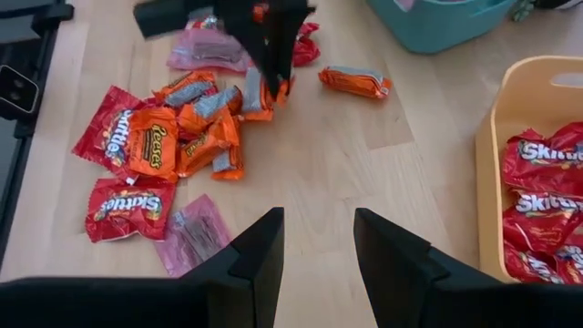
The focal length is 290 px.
Q1. Position of the pink packet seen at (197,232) w.r.t. the fingertips, camera axes x right, y down, z forward, in centimetres.
A1. (-10.1, 4.4, 16.6)

